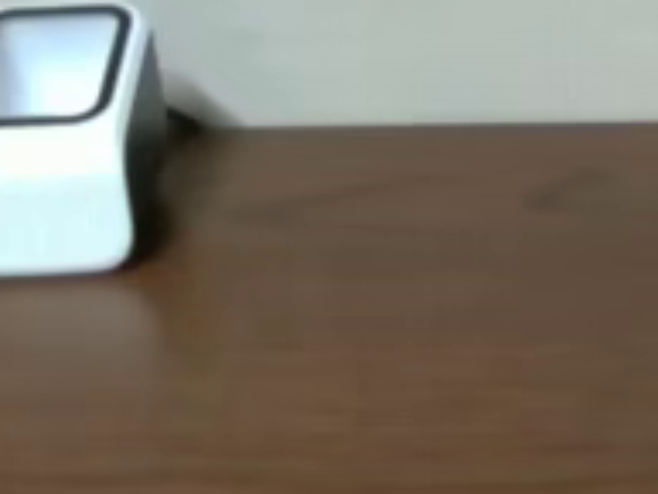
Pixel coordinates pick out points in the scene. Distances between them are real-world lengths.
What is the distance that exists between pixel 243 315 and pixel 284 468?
0.102 m

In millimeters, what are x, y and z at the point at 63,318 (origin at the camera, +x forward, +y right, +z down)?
(476, -106, 30)

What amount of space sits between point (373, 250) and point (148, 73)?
13.7 cm

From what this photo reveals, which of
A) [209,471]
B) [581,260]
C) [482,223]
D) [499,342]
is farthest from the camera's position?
[482,223]

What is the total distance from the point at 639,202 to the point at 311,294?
16.3cm

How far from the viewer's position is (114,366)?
440 mm

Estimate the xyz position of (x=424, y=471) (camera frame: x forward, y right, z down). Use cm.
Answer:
(36.1, 3.2, 7.4)

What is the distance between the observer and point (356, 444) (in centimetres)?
37.8

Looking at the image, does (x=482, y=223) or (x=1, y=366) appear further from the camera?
(x=482, y=223)

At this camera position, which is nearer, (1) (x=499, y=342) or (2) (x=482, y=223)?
(1) (x=499, y=342)

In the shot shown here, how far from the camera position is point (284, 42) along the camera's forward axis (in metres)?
0.607

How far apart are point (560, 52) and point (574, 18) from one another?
2.0cm

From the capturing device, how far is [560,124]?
1.965 ft

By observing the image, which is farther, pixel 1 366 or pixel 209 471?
pixel 1 366

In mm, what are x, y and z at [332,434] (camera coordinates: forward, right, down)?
(386, 3, 65)

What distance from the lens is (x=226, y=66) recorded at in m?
0.619

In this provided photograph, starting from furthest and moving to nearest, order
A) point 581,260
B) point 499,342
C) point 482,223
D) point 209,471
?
1. point 482,223
2. point 581,260
3. point 499,342
4. point 209,471

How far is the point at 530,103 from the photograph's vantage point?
598mm

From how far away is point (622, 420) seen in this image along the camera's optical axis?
370 millimetres

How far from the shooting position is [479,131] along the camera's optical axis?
600 mm

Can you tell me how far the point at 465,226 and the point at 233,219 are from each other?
0.111 metres

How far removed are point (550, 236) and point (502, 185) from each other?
0.190ft

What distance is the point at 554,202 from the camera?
1.700 ft
